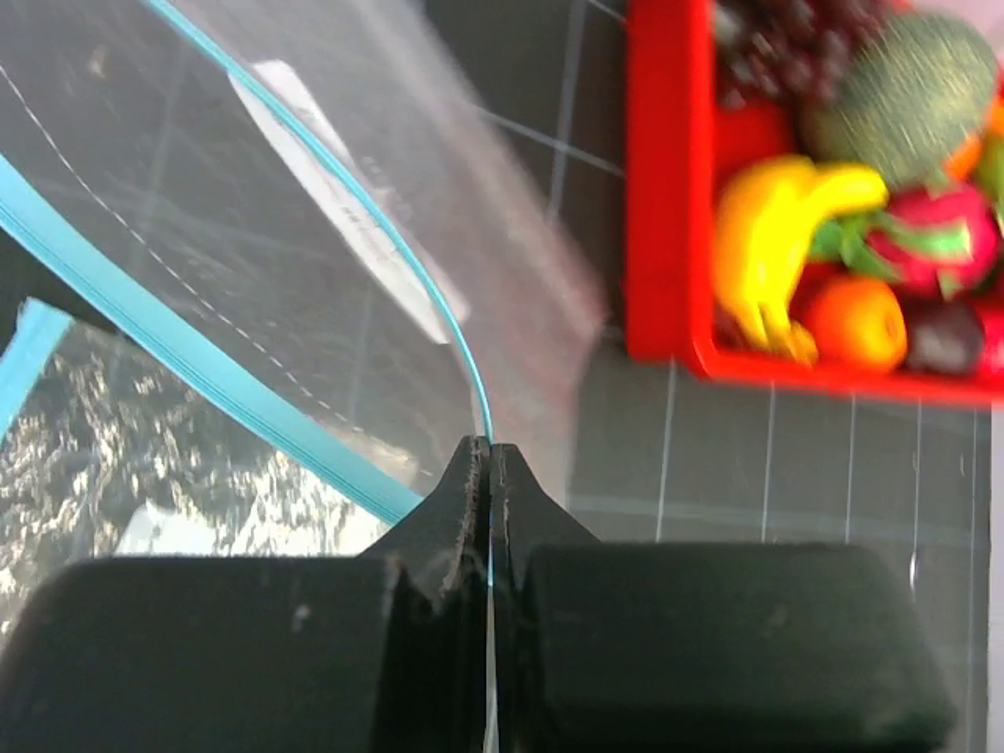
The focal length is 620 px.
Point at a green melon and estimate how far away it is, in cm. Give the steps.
Pixel: (918, 90)
Opposite edges: (857, 56), (952, 151)
Apparent size = sqrt((952 - 857)^2 + (151 - 56)^2) = 134 px
Physical size ≈ 9.2 cm
Distance from the camera = focal length * physical size / apparent size = 620 * 9.2 / 134 = 42.6 cm
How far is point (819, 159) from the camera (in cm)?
45.7
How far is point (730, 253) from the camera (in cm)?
37.9
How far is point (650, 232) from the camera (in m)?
0.373
